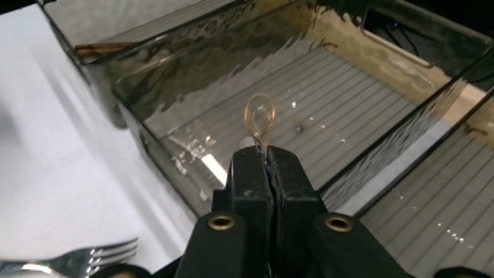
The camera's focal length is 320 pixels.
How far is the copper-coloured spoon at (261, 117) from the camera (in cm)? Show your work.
Real size: about 3.1 cm
Edge pixels: (245, 109), (273, 123)
Apparent size = sqrt((273 - 245)^2 + (123 - 109)^2) = 31 px
Depth = focal length * real size / apparent size = 320 * 3.1 / 31 = 32.0 cm
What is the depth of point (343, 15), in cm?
33.9
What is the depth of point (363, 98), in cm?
31.6
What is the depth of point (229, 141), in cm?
28.7
